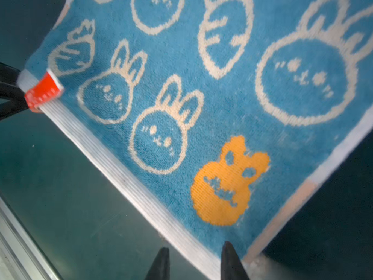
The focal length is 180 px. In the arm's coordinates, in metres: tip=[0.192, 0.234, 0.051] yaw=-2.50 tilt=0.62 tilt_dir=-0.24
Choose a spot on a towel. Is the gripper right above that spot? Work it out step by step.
Towel: pixel (207, 99)
Where the gripper would land: (203, 235)
Gap right in the image: about 0.002 m
Gap up in the image: about 0.085 m
Image right, in the arm's axes = (cos(yaw), sin(yaw)) = (cos(-2.50), sin(-2.50)) = (-0.801, -0.598)
Image up, in the arm's axes = (-sin(yaw), cos(yaw)) = (0.598, -0.801)
Move = gap right * image right + gap up * image up = 0.002 * (-0.801, -0.598) + 0.085 * (0.598, -0.801) = (0.049, -0.069) m
Target = tip + move = (0.192, 0.234) + (0.049, -0.069) = (0.241, 0.165) m
Distance to move = sqrt(0.049^2 + (-0.069)^2) = 0.085 m
Lined up (within 0.02 m)? 0.085 >= 0.02, so no
